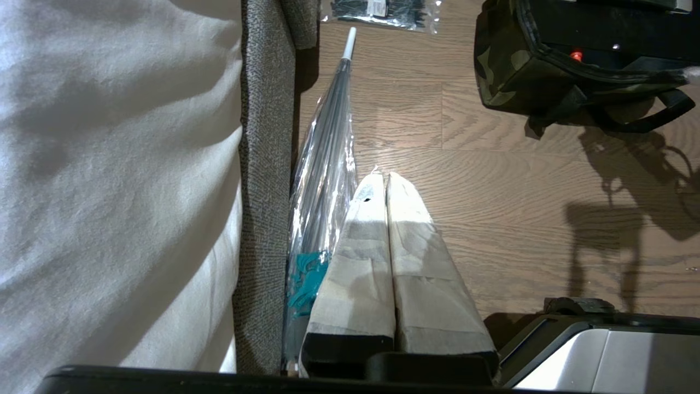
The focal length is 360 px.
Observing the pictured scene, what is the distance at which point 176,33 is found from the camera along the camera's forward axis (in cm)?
20.4

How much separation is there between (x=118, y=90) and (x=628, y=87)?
0.639 meters

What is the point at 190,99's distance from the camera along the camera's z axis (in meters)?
0.222

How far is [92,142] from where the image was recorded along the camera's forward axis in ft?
0.494

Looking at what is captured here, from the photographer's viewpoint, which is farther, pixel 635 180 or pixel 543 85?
pixel 635 180

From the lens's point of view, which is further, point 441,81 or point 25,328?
point 441,81

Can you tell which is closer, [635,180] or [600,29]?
[600,29]

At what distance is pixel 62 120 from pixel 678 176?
0.865m

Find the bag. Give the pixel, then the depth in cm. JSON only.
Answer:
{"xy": [508, 71], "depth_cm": 56.3}

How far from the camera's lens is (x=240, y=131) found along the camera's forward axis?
1.025ft

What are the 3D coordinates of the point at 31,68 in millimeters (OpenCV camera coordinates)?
(-109, -46, 121)

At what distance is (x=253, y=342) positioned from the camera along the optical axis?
0.364 m

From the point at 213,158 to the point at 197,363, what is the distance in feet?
0.458

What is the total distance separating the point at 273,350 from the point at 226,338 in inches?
7.74

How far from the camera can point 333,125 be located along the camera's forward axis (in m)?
0.640

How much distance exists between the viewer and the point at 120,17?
0.524 feet

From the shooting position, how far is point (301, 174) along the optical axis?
2.010 feet

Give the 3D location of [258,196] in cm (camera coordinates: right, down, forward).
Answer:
(-9.2, -0.6, 36.7)
